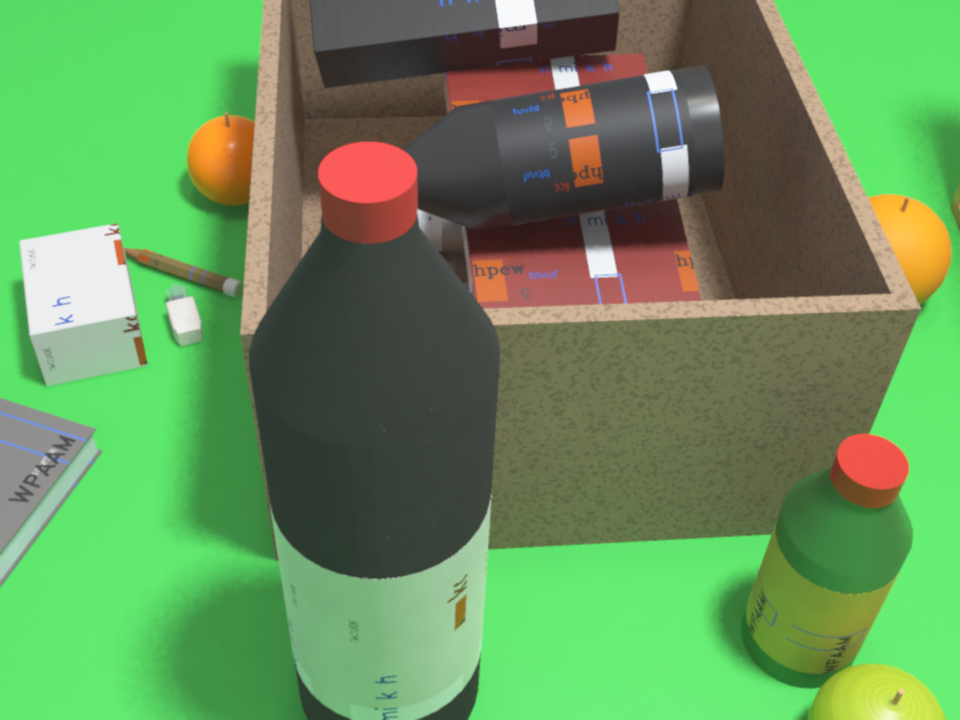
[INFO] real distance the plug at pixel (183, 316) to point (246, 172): 11.7 cm.
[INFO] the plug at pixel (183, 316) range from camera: 74.3 cm.
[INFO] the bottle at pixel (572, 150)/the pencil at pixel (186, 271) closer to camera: The bottle.
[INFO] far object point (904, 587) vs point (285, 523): Point (904, 587).
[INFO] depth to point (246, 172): 80.2 cm.
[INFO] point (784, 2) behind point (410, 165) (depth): 67.8 cm.
